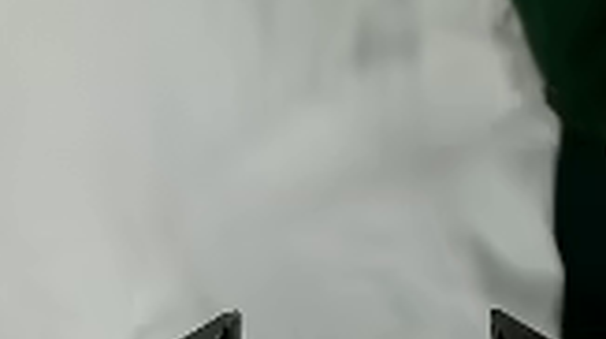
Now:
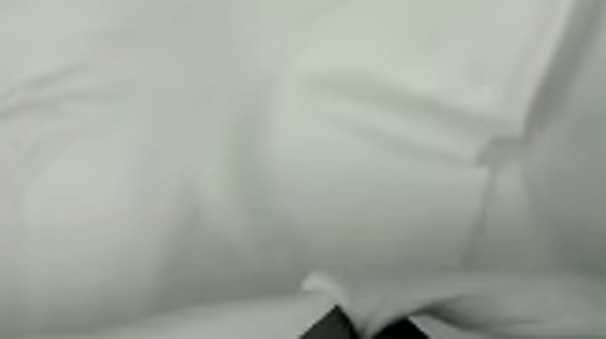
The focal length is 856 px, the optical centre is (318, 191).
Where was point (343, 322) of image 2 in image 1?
on the gripper
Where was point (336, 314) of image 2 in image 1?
on the gripper
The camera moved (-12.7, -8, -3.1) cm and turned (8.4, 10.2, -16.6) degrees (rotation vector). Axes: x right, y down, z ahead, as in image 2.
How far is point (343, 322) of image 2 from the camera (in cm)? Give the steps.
In image 1: it moves with the camera, so can't triangulate
Depth by eye ≈ 15.3 cm
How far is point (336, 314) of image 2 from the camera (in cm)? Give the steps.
In image 1: it moves with the camera, so can't triangulate
Depth by eye ≈ 15.7 cm
